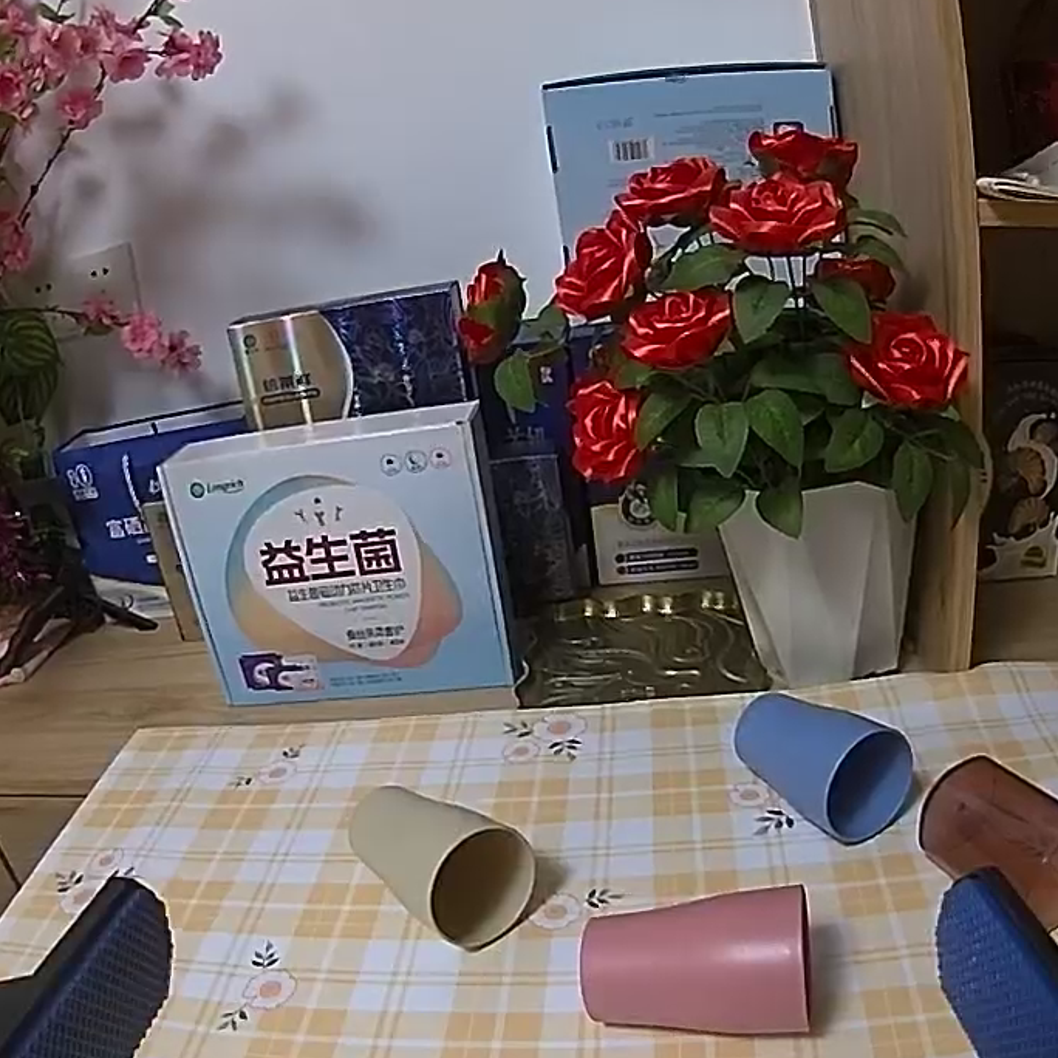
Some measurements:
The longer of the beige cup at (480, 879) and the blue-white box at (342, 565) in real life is the blue-white box.
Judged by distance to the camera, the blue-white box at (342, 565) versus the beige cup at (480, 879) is farther.
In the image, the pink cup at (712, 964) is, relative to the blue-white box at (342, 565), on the right.
